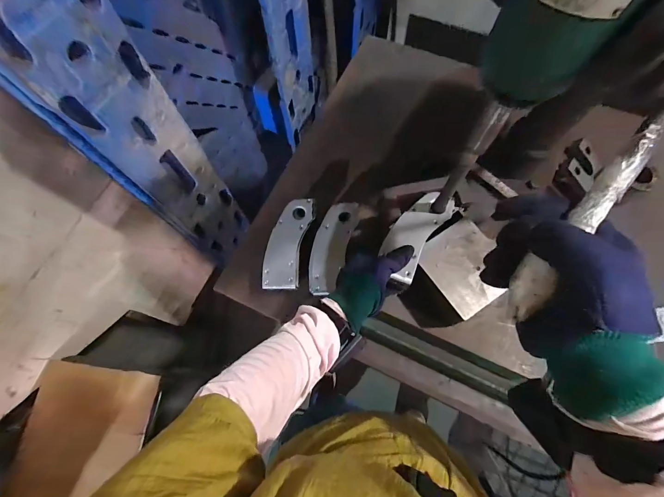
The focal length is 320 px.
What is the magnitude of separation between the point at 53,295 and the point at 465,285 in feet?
2.700

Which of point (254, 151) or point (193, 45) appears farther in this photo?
point (254, 151)

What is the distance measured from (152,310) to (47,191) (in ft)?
1.694

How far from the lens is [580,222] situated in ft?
0.765

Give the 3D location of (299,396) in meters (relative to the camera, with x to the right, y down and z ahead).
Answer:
(-0.039, 0.179, 0.384)

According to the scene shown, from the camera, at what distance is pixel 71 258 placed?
703 millimetres

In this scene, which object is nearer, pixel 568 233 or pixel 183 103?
pixel 568 233

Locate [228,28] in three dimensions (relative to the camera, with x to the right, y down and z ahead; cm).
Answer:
(-23.4, -49.7, 72.1)

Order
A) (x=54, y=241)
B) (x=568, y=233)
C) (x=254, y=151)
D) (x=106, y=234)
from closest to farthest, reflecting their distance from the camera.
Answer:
(x=568, y=233) → (x=54, y=241) → (x=106, y=234) → (x=254, y=151)

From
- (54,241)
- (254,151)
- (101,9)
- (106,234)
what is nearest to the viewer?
(101,9)

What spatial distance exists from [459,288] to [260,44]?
0.757 meters

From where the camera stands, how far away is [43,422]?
2.182ft

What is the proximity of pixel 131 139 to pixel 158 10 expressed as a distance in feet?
0.878

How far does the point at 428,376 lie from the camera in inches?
22.40

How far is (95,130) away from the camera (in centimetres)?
45.5

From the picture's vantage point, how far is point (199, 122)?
0.768 meters

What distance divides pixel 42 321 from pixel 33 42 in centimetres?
58.2

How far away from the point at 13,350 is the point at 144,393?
26.1cm

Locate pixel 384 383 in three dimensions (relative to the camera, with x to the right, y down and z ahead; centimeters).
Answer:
(20.3, 51.9, 122.2)

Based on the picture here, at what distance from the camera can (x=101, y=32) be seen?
0.402 m

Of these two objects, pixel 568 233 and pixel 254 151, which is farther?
pixel 254 151

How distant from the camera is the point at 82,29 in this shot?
0.382m

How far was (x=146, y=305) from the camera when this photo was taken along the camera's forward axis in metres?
0.998
